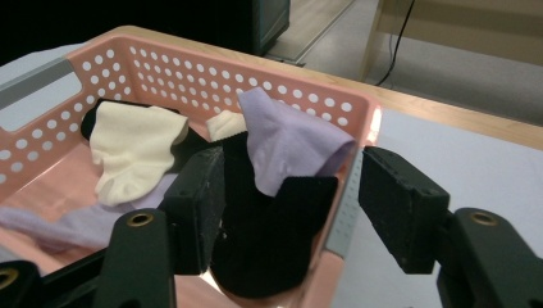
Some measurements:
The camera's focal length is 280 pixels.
Does a tool sliding straight from the cream sock at pixel (135, 148) to the black sock at pixel (275, 244) move toward the image's right edge?
yes
If I crop a thin strip at a time from the right side, which of the cream sock at pixel (135, 148) or the black sock at pixel (275, 244) stays in the picture longer?
the cream sock
